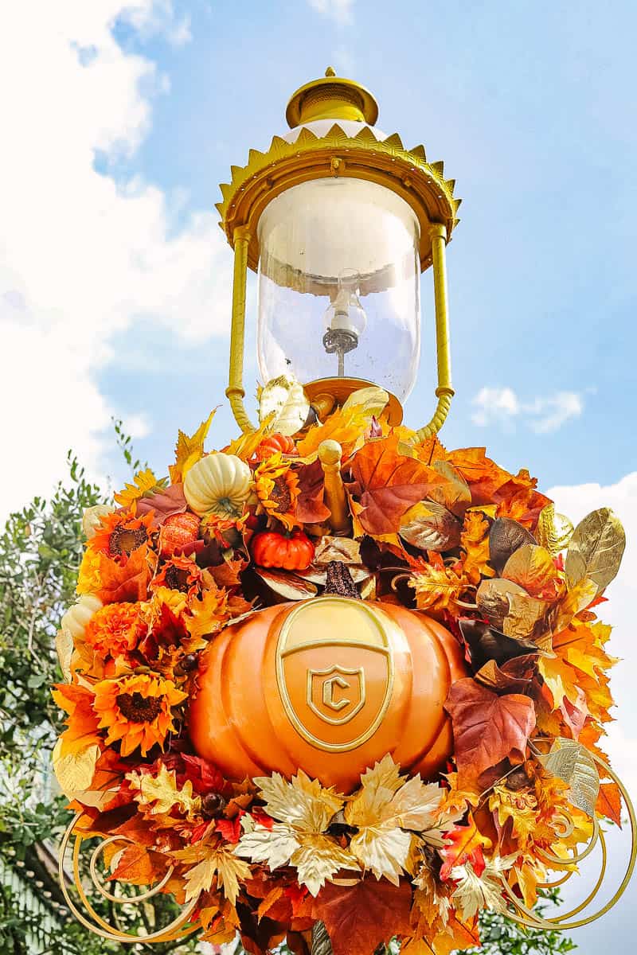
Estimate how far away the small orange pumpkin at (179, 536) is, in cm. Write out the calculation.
Edges: (179, 513), (179, 555)
True span ≈ 5.8 cm
Span in the image = 555 − 513 = 42 px
Focal length ≈ 980 px
Depth = focal length × true span ÷ span in the image = 980 × 5.8 ÷ 42 = 135.3 cm
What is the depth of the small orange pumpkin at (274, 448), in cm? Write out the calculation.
Edges: (254, 453), (294, 443)
True span ≈ 6.1 cm
Span in the image = √((294 − 254)² + (453 − 443)²) = 41 px
Depth = focal length × true span ÷ span in the image = 980 × 6.1 ÷ 41 = 145.8 cm
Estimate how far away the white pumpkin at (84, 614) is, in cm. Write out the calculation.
Edges: (96, 597), (71, 638)
True span ≈ 6.5 cm
Span in the image = √((96 − 71)² + (638 − 597)²) = 48 px
Depth = focal length × true span ÷ span in the image = 980 × 6.5 ÷ 48 = 132.7 cm
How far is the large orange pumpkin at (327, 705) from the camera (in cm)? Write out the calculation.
Edges: (196, 677), (463, 676)
True span ≈ 33.2 cm
Span in the image = √((463 − 196)² + (677 − 676)²) = 267 px
Depth = focal length × true span ÷ span in the image = 980 × 33.2 ÷ 267 = 121.9 cm
